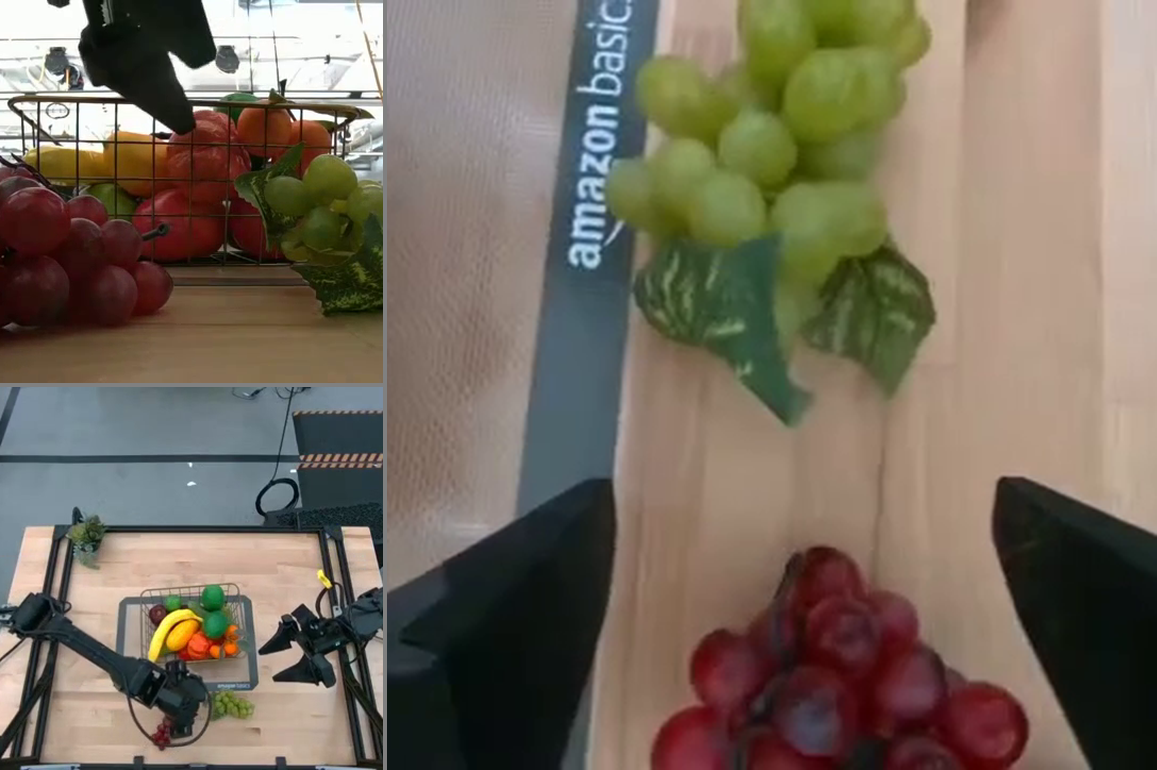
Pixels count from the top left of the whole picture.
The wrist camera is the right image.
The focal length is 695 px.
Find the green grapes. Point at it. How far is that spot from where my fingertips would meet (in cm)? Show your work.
Where the fingertips would meet: at (802, 512), depth ≈ 11.0 cm
Green grapes: at (777, 129), depth ≈ 15.6 cm
Forward = object depth - fingertip depth = 15.6 - 11.0 = 4.6 cm
Right of the fingertips ≈ -0.1 cm
Down from the fingertips ≈ -7.8 cm
Straight-line distance = sqrt(forward^2 + right^2 + down^2) = sqrt(4.6^2 + (-0.1)^2 + (-7.8)^2) = 9.1 cm
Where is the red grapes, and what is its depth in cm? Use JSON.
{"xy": [830, 683], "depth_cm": 15.3}
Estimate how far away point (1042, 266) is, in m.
0.213
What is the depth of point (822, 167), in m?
0.164
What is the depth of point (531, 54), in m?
0.209
